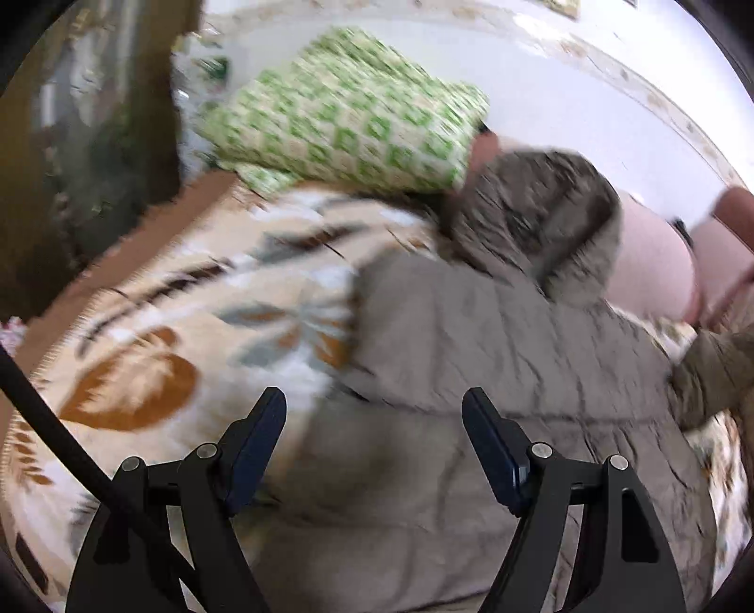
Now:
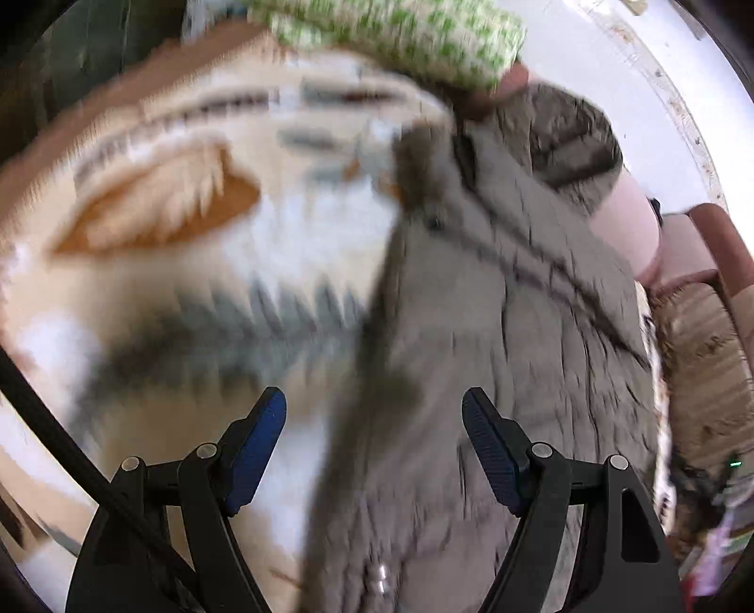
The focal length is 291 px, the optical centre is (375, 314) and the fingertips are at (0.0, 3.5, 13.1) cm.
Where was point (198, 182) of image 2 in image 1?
[152, 370]
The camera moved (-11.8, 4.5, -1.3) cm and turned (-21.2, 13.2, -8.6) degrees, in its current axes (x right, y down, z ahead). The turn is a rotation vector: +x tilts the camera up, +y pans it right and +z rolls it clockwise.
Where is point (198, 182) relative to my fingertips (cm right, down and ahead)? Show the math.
In image 1: (152, 370)
Lens distortion: too large to triangulate
Estimated depth ≈ 16.5 cm
Right of the camera ≈ -12.7 cm
Down from the camera ≈ -9.5 cm
From the fingertips = (right, down, depth) - fingertips = (-12.7, -9.5, 16.5) - (0.0, 3.5, 13.1) = (-12.7, -13.0, 3.4) cm
Would closing now pinch that exact spot? no
